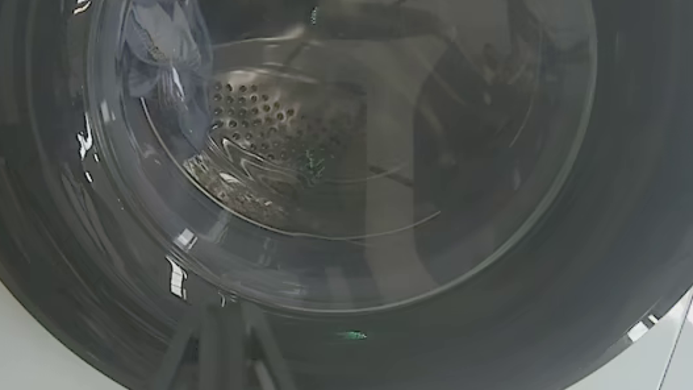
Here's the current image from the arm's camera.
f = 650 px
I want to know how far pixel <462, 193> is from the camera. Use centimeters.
41 centimeters
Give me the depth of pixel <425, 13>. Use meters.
0.38 meters
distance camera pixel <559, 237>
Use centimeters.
40 centimeters
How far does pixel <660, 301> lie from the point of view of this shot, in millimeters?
383 millimeters
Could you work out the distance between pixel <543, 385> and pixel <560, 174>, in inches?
5 inches
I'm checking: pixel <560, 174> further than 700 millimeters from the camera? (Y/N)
N
